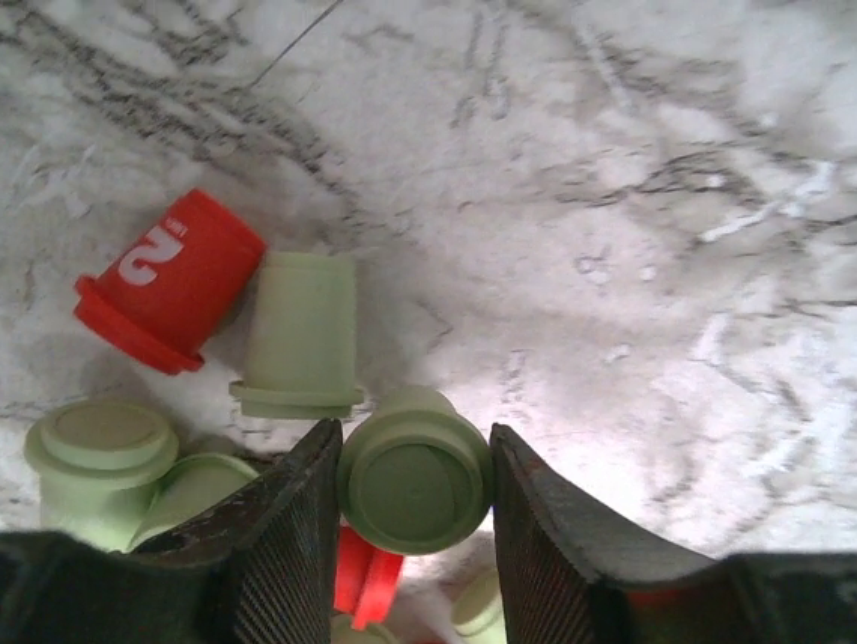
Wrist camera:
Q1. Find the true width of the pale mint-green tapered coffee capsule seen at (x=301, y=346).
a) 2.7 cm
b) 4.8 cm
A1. a

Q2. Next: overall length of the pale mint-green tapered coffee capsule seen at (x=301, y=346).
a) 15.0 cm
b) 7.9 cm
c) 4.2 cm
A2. c

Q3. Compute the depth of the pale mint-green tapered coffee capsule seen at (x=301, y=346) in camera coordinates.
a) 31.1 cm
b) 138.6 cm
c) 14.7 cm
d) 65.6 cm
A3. c

